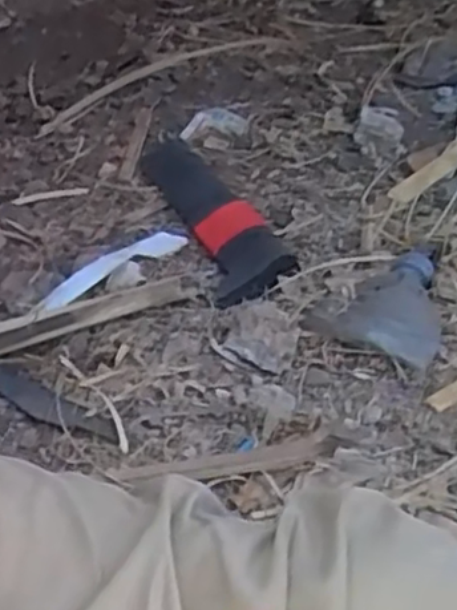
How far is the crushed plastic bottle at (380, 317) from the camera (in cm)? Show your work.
Endpoints: (303, 320), (440, 320)
Physical size ≈ 11.2 cm
Size in the image = 440 - 303 = 137 px
Focal length ≈ 830 px
Depth = focal length × physical size / size in the image = 830 × 11.2 / 137 = 67.9 cm
